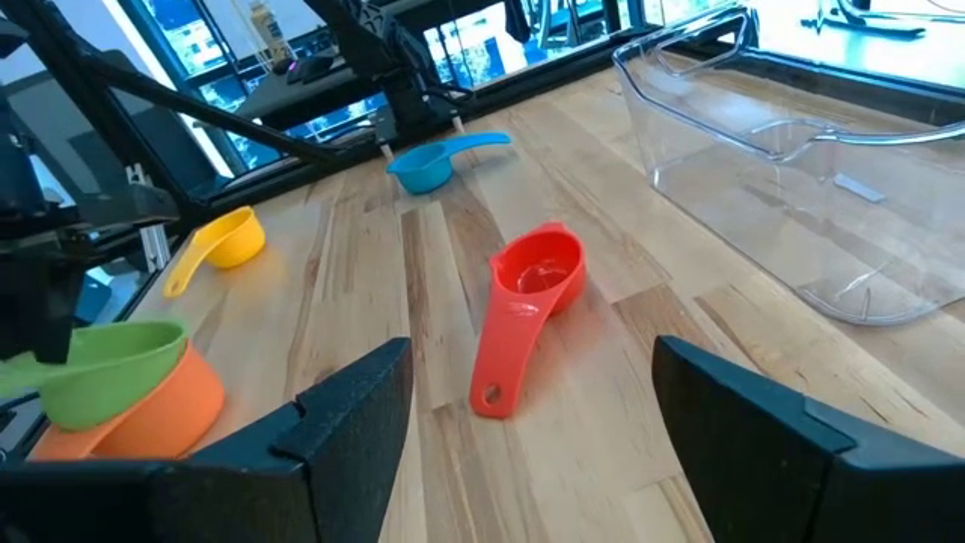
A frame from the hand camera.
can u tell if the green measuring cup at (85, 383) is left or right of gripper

left

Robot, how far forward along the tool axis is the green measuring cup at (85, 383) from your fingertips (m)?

0.137

